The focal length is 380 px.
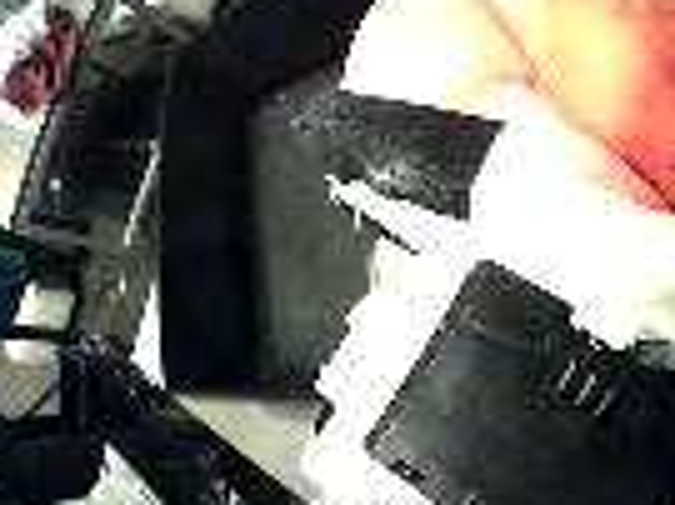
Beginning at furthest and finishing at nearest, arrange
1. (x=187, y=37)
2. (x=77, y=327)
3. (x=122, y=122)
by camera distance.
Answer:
(x=122, y=122) > (x=77, y=327) > (x=187, y=37)

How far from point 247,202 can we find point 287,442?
28.2 cm

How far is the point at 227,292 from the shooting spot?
1.242 ft

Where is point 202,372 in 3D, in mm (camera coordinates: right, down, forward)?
(-124, 109, 320)

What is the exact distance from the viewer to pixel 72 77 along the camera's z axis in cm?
103.4

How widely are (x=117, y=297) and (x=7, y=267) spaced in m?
0.627

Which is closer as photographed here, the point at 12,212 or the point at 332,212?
the point at 332,212

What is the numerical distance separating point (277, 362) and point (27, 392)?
8.445ft

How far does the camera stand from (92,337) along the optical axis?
118.5 cm

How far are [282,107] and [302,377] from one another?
32.7 cm

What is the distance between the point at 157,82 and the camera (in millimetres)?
1850

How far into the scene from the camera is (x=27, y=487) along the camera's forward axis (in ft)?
1.357

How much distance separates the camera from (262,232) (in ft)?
1.423

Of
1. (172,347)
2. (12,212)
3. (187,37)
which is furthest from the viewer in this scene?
(187,37)

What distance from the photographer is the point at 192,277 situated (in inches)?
13.51

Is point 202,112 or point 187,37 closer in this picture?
point 202,112

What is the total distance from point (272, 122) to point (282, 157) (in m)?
0.058

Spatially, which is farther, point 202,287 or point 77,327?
point 77,327

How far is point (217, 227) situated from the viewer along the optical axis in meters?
0.390

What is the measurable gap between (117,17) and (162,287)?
8.427 feet

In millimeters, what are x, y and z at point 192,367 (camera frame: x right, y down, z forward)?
(-131, 102, 311)

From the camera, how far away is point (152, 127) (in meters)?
1.752

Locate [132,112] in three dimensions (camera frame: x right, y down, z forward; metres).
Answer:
(-1.115, -0.836, 1.904)
